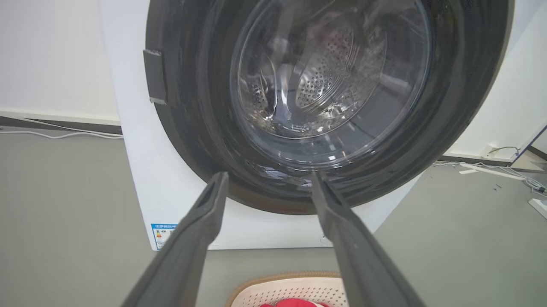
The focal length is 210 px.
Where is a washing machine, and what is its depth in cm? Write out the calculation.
Location: (251, 92)
Opposite edges: (121, 124), (467, 124)
Span in pixels = 467 - 121 = 346 px
Real span ~ 53.5 cm
Distance = focal length * real span / span in pixels = 210 * 53.5 / 346 = 32.5 cm
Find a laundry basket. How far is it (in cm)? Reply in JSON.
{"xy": [314, 286], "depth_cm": 39.7}
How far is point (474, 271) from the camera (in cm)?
61.0
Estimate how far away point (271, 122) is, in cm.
35.3
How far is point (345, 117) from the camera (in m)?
0.39
